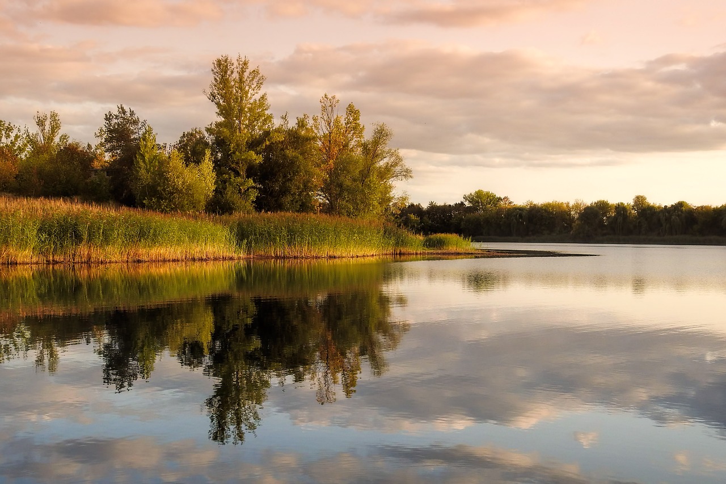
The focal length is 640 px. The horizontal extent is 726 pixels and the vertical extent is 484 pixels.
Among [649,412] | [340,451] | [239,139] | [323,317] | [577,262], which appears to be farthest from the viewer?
[239,139]

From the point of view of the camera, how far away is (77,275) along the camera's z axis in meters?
21.1

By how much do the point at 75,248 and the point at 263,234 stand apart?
10.3 m

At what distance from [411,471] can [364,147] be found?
56.7 meters

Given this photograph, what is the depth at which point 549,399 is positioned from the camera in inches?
241

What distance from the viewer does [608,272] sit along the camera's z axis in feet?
86.9

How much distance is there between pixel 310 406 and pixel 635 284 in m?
16.9

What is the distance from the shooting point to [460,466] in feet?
14.5

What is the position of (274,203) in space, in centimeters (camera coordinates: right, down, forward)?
(-698, -301, 5100)

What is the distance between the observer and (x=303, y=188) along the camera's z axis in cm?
5184

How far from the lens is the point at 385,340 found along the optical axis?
9.29 meters

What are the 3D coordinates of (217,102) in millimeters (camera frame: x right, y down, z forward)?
(-11302, -10840, 50062)

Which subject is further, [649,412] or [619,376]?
[619,376]

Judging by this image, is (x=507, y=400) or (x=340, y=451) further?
(x=507, y=400)

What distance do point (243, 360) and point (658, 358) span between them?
5192 millimetres

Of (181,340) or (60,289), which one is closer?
(181,340)

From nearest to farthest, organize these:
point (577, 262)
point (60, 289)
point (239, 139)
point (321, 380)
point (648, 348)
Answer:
point (321, 380)
point (648, 348)
point (60, 289)
point (577, 262)
point (239, 139)

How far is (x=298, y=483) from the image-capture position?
13.5ft

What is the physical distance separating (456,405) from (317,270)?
20260 millimetres

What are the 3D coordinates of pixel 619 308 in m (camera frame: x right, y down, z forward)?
(5.46, 1.42, 13.74)

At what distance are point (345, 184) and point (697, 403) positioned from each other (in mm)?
47824

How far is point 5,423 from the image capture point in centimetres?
530

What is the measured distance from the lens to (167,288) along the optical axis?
664 inches
